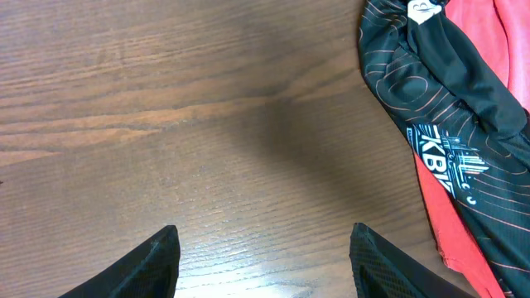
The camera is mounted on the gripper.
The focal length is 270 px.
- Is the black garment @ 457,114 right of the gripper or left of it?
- right
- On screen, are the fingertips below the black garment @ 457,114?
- yes
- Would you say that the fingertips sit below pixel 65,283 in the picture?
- no
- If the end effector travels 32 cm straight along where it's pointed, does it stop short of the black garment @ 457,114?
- no
